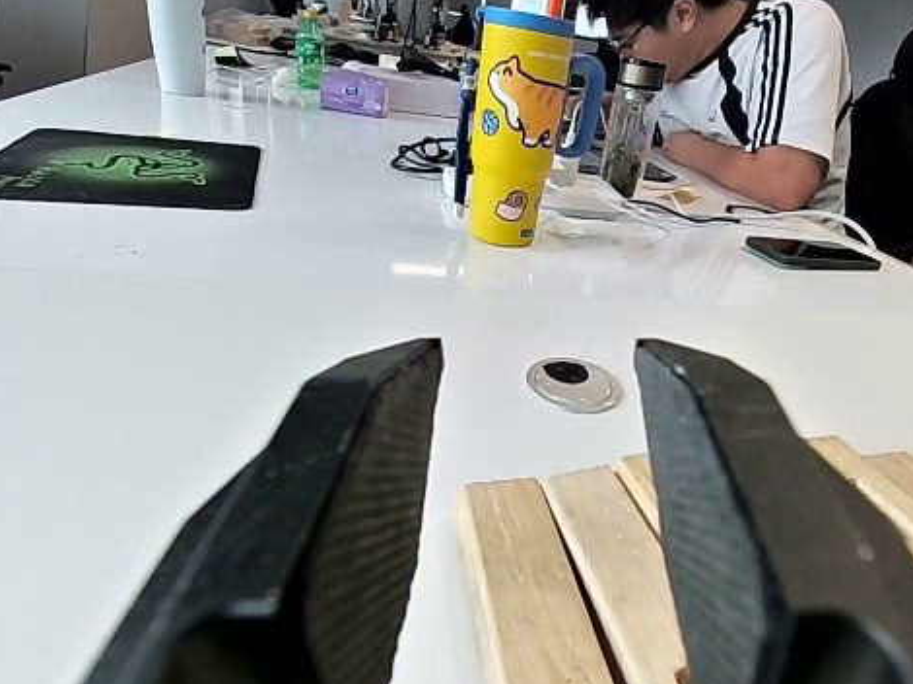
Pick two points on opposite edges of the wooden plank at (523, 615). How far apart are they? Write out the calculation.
Real size ≈ 3.6 cm
Endpoints: (476, 623), (585, 605)
Size in the image = sqrt((585 - 476)^2 + (623 - 605)^2) = 110 px
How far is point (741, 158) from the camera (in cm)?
99.3
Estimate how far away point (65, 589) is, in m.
0.193
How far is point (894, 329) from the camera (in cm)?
53.1
